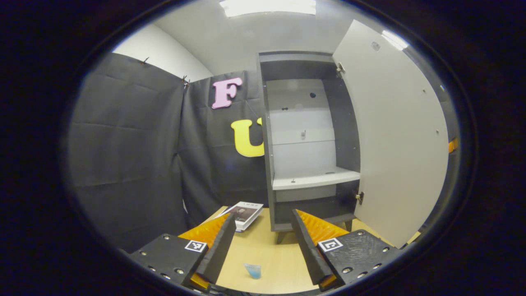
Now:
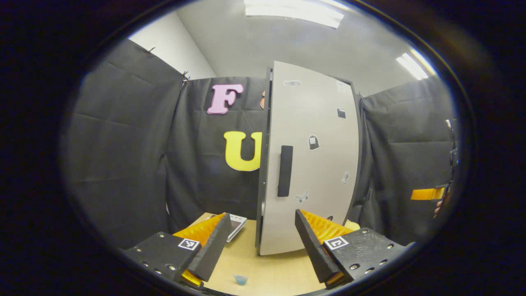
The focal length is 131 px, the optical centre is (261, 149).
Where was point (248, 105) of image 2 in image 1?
[249, 95]
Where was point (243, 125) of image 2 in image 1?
[248, 113]
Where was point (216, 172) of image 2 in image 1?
[228, 162]
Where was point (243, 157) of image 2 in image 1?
[253, 143]
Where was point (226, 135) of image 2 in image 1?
[233, 125]
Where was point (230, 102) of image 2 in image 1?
[232, 95]
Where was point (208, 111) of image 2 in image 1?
[213, 106]
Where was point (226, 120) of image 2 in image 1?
[231, 111]
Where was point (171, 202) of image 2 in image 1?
[187, 198]
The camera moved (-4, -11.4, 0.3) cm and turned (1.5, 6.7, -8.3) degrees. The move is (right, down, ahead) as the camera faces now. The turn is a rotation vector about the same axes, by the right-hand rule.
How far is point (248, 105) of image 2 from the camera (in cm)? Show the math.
Same point in image 1: (249, 95)
Lens distortion: too large to triangulate
Depth by eye ≈ 113.6 cm
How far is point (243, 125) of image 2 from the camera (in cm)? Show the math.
Same point in image 1: (248, 113)
Lens distortion: too large to triangulate
Depth by eye ≈ 110.3 cm
